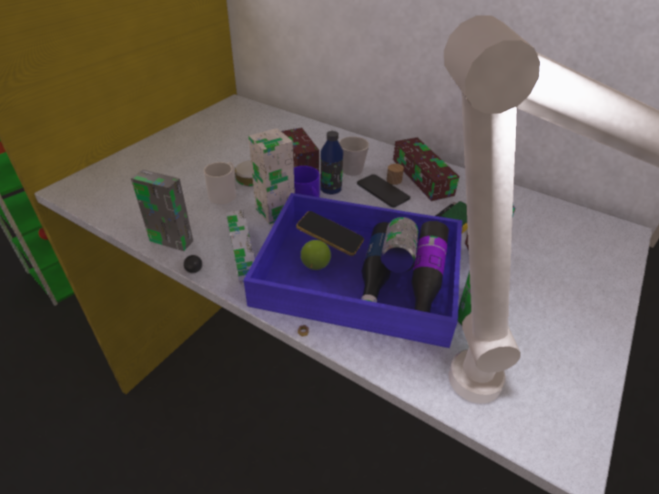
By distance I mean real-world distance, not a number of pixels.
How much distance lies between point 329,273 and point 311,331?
0.159 meters

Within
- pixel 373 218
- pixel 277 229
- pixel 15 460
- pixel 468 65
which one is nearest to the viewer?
pixel 468 65

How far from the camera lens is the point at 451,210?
113.5 cm

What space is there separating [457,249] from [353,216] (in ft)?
0.844

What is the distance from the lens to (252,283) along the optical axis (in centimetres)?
88.9

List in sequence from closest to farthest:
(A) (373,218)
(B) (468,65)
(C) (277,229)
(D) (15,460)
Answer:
(B) (468,65) → (C) (277,229) → (A) (373,218) → (D) (15,460)

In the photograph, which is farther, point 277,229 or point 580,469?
point 277,229

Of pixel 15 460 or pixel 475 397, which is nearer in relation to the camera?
pixel 475 397

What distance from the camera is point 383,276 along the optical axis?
0.944 meters

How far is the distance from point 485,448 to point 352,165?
2.573 ft

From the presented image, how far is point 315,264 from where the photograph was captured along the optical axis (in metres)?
0.978

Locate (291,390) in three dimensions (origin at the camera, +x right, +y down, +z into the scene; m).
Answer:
(-0.149, 0.566, 1.855)

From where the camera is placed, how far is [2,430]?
5.619 ft

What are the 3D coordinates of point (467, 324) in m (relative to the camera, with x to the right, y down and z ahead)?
(0.222, 0.125, 0.754)

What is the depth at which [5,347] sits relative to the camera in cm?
197.9

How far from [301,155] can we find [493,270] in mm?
761

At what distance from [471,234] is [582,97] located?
19.6cm

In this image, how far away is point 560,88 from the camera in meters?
0.442

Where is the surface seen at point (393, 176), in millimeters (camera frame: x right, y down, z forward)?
(173, -192, 1259)

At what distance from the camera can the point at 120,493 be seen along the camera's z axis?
5.123 ft

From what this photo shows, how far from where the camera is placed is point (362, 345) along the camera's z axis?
2.868 feet

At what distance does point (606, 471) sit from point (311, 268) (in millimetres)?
612
